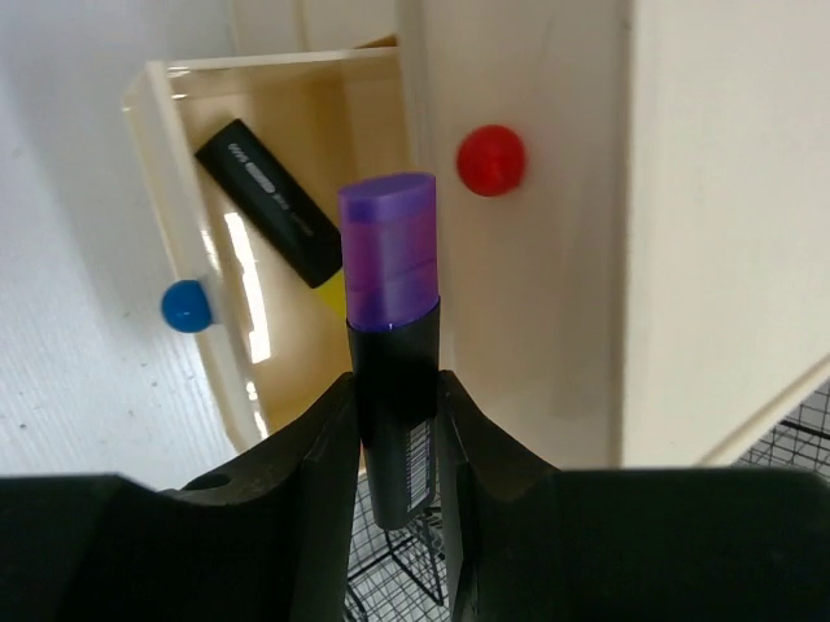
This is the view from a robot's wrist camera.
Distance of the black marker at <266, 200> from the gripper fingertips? ~10.6 cm
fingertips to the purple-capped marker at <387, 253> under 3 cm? No
